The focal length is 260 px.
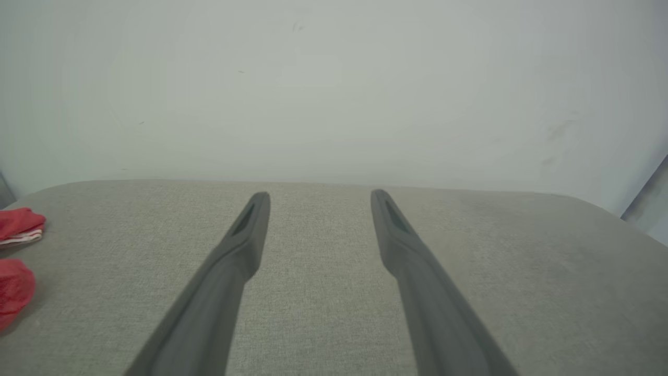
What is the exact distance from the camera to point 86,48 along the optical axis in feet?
1.479

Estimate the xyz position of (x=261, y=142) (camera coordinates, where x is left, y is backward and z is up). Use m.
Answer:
(0.161, -0.581, 0.085)

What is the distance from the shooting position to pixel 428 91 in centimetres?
58.3

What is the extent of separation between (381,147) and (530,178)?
19.59 inches

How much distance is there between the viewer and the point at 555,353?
220 millimetres

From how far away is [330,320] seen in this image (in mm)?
225

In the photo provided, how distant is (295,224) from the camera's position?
33.8 cm

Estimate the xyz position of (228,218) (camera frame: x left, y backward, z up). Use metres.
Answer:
(0.137, -0.334, -0.051)

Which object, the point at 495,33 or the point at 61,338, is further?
the point at 495,33

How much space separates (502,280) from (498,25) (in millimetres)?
542

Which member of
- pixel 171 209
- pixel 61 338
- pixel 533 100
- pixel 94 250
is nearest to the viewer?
pixel 61 338

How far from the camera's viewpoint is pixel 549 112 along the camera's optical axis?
654 millimetres

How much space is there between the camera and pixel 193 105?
0.525 meters

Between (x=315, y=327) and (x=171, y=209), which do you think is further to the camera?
(x=171, y=209)

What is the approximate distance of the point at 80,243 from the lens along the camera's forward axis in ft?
0.889

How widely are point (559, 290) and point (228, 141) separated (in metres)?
0.612

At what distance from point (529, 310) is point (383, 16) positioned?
1.746ft
